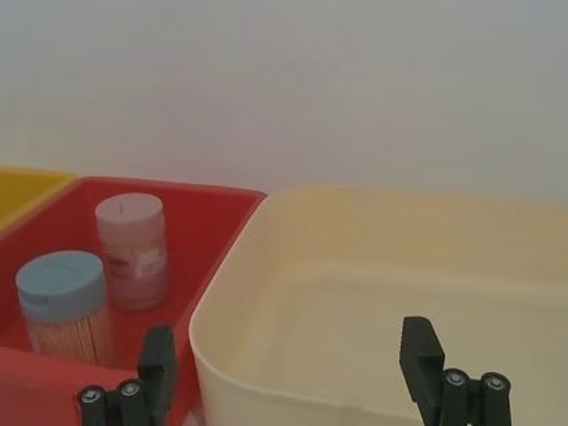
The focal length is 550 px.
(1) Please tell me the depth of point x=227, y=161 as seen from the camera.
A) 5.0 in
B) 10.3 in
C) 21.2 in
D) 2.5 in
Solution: C
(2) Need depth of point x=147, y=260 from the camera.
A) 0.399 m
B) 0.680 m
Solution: A
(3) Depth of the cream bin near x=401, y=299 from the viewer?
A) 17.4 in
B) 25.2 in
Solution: A
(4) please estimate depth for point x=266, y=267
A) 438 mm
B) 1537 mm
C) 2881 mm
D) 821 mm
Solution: A
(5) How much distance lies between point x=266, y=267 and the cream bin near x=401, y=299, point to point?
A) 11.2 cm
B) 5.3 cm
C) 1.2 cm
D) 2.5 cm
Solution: A
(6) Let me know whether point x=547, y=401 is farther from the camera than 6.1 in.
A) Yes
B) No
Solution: A
